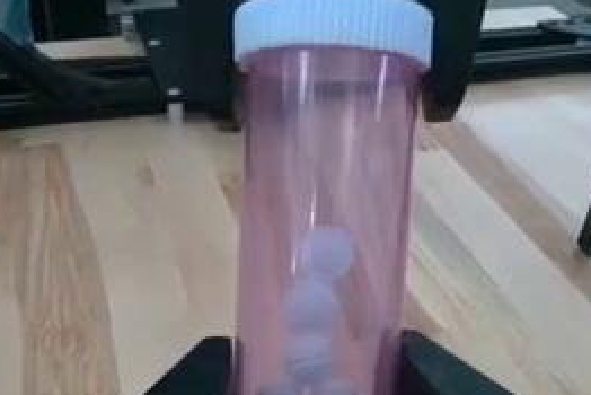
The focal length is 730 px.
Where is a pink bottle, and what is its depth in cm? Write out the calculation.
Pixel: (330, 46)
Edges: (242, 241), (407, 241)
Apparent span = 407 − 242 = 165 px
Real span ≈ 2.1 cm
Distance = focal length × real span ÷ apparent span = 730 × 2.1 ÷ 165 = 9.3 cm
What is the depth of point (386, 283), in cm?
9.4
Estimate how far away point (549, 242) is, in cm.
45.3
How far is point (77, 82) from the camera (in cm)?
57.0
